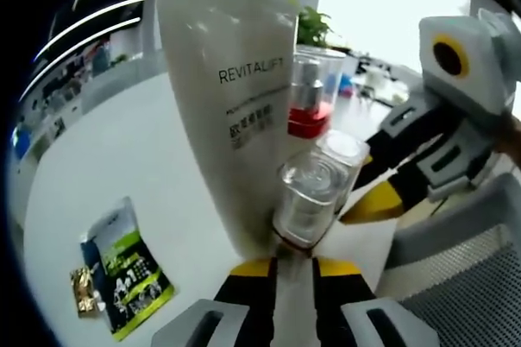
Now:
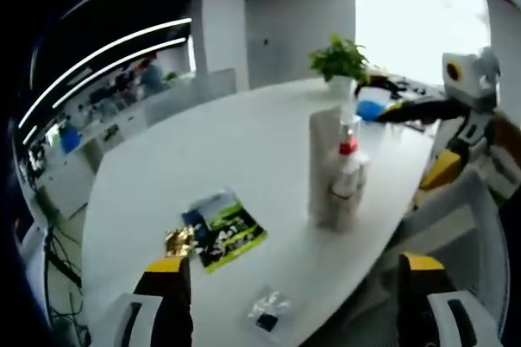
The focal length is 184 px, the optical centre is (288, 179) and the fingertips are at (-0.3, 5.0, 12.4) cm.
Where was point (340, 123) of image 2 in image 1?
[294, 56]
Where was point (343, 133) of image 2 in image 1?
[303, 83]
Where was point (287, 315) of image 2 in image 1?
out of view
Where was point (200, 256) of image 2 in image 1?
[107, 313]
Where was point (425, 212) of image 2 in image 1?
[436, 231]
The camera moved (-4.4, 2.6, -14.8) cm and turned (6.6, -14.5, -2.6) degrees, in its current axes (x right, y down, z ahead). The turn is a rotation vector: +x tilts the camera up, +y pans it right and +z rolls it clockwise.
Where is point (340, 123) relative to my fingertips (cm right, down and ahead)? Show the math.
Match in image 1: (294, 56)
Lens distortion: too large to triangulate
Depth by eye: about 21.3 cm
Right of the camera: about 6.4 cm
Down from the camera: about -6.9 cm
From the fingertips = (right, down, depth) - fingertips = (6.4, -6.9, 21.3) - (-0.3, 5.0, 12.4) = (6.7, -11.9, 8.9) cm
Between the fingers? no
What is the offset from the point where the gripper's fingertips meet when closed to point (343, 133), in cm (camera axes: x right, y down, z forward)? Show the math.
Match in image 1: (303, 83)
Lens distortion: small
Corrected for the turn = (303, 83) rotated by (-6.6, 14.5, 2.6) degrees = (354, 106)
Disparity in y = 106 - 133 = -27 px
Pixels from centre = 106 - 179 = -73 px
Depth = (focal length * move down - pixels from centre * move ahead) / disparity = (184 * 2.6 - (-73) * (-14.8)) / (-27) = (478.4 - 1080.4) / (-27) = -602 / (-27) = 22.3 cm
Right of the camera: about 7.0 cm
Down from the camera: about -5.9 cm
From the fingertips = (right, down, depth) - fingertips = (7.0, -5.9, 22.3) - (-0.3, 5.0, 12.4) = (7.3, -10.9, 9.9) cm
Between the fingers? no
